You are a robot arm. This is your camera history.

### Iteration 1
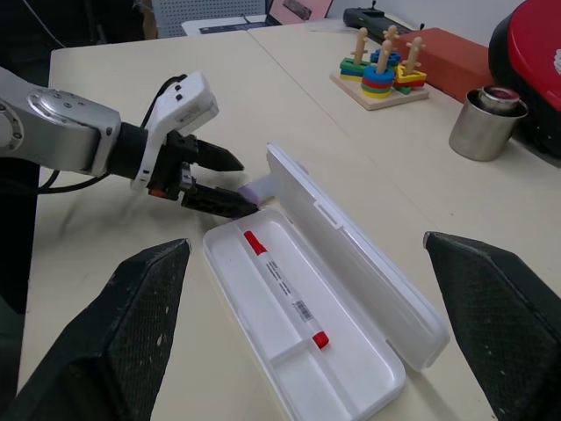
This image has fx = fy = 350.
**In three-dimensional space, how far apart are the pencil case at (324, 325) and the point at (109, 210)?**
25.4 centimetres

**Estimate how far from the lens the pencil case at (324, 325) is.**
28.5 centimetres

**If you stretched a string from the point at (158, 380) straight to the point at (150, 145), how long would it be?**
25.2 centimetres

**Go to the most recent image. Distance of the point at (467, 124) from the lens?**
46.4 centimetres

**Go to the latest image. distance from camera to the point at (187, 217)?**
36.7 centimetres


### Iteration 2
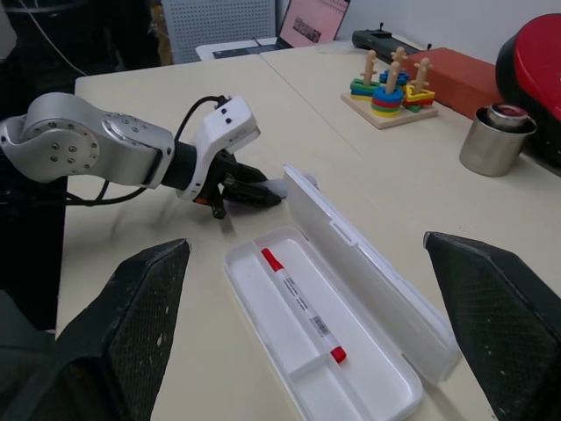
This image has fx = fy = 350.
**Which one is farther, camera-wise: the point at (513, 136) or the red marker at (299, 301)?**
The point at (513, 136)

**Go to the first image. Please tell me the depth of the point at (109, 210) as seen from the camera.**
36.8 centimetres

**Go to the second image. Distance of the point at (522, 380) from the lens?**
6.5 centimetres

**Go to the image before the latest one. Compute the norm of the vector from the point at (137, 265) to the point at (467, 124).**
49.8 centimetres

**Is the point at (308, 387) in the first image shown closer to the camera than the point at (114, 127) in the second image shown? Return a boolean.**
True

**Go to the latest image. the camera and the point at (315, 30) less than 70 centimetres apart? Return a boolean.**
False

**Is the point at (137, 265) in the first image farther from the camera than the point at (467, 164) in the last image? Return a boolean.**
False

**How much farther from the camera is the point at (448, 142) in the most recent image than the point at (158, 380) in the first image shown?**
47.5 centimetres

